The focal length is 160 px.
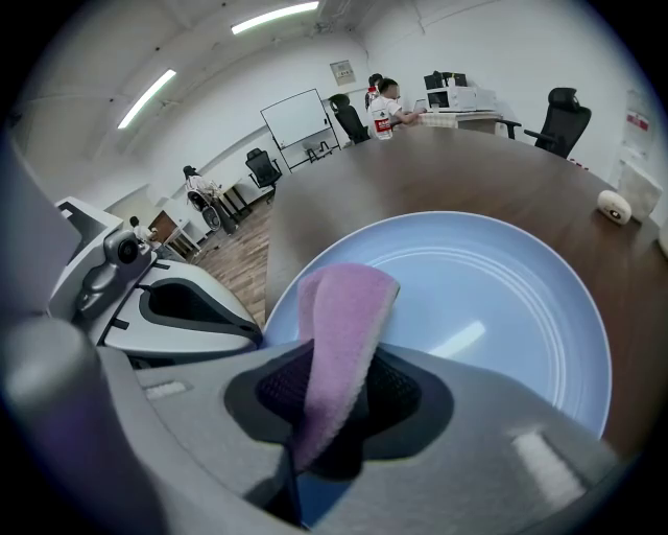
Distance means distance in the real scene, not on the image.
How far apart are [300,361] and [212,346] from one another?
5.4cm

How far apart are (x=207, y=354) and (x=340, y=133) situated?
4.209m

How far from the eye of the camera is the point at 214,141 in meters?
2.490

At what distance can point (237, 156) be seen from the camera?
112.19 inches

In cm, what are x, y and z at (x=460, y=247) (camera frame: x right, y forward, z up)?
(11.5, 12.5, 1.4)

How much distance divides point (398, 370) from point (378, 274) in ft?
0.200

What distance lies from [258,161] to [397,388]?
3990 mm

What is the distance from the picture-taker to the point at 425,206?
200mm

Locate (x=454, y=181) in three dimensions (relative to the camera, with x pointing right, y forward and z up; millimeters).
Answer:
(200, 216, 138)

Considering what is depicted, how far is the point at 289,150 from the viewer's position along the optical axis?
302.0 cm

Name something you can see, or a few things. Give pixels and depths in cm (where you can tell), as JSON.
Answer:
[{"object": "cloth", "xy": [346, 313], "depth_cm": 9.0}, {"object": "plate", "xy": [491, 304]}]

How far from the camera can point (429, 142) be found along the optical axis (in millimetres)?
389

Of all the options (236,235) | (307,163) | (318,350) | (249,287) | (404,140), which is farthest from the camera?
(307,163)

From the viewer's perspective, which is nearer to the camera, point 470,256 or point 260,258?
point 470,256

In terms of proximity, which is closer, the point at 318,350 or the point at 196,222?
the point at 318,350

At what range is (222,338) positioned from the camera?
8.0cm

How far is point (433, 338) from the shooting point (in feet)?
0.329

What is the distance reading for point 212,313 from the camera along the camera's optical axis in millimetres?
94
